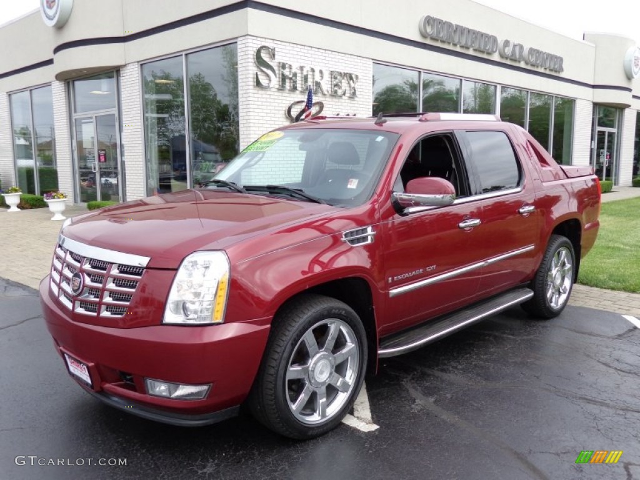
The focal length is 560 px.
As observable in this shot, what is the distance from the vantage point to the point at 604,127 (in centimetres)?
2455

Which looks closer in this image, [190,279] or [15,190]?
[190,279]

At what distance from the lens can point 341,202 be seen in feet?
11.9

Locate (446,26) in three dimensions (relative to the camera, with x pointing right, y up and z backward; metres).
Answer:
(3.34, 5.63, -14.85)

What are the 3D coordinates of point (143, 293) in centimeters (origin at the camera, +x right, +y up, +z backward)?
(-89, -27, -282)

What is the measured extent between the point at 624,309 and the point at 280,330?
4.56m

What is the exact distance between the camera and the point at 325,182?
3912mm

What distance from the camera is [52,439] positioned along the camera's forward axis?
3.32 meters

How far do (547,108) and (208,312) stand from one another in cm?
2015

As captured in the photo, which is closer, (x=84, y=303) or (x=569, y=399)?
(x=84, y=303)

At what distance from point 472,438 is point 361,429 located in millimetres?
658

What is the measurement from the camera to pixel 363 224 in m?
3.48

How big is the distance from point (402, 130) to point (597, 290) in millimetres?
4170

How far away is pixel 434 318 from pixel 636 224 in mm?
10182

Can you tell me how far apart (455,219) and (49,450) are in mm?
3010

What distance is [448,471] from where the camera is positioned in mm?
2986

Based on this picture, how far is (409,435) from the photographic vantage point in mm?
3365

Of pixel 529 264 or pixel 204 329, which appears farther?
pixel 529 264

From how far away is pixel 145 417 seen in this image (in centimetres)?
291

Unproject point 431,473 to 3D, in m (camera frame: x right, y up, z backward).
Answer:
(0.59, -1.23, -2.97)

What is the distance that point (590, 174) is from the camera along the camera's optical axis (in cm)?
622

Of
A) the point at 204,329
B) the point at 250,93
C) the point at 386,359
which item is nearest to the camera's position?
the point at 204,329

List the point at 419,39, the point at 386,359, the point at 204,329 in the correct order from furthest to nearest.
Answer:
the point at 419,39
the point at 386,359
the point at 204,329
